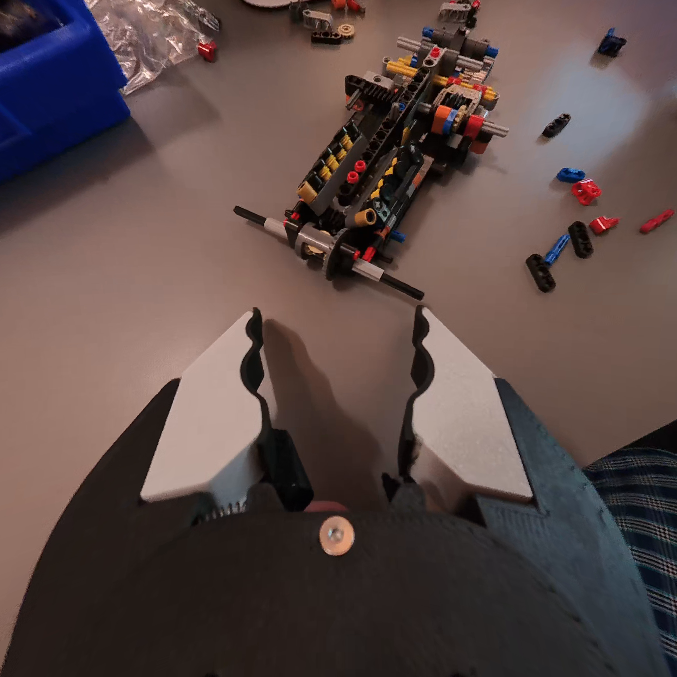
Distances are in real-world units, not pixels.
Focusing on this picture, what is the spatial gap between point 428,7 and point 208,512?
0.37 m

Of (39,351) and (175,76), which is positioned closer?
(39,351)

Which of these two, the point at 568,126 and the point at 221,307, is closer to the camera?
the point at 221,307

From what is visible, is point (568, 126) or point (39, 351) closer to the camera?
point (39, 351)

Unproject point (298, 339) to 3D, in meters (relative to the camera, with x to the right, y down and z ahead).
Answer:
(-0.022, 0.000, 0.155)

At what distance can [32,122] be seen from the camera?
15.7 centimetres

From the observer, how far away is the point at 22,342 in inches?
6.02

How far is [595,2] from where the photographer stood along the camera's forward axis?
238 millimetres

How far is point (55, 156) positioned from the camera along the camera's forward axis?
189 mm

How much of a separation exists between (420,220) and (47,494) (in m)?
0.24

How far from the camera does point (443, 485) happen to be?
65 millimetres

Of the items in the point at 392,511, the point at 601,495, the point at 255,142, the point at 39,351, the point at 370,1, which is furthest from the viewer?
the point at 370,1

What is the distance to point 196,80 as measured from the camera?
0.21m

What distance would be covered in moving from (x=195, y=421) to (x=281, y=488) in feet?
0.25

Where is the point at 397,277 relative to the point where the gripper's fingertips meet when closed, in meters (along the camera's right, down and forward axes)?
(0.035, -0.020, 0.014)

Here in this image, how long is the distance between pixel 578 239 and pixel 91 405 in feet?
0.94

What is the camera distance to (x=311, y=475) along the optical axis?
13.6 centimetres

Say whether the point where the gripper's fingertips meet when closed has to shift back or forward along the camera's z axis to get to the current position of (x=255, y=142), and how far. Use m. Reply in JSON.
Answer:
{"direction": "forward", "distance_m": 0.042}

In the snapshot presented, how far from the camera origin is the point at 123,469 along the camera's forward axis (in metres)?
0.06

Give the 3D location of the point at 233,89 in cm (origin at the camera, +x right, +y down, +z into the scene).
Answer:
(-7.7, -18.2, 20.8)

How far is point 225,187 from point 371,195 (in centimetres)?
10.1

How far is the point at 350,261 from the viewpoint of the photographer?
147 mm

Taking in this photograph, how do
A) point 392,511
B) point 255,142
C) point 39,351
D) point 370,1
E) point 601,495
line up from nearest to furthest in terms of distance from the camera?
point 392,511, point 39,351, point 255,142, point 601,495, point 370,1

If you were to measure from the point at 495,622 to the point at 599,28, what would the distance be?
1.295 feet

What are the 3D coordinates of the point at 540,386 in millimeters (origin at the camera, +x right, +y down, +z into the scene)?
(105, 25, 149)

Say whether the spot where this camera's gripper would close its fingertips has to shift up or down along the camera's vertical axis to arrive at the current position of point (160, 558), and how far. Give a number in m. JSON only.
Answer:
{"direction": "down", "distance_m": 0.052}

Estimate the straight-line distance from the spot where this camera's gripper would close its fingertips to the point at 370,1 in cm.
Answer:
28.1
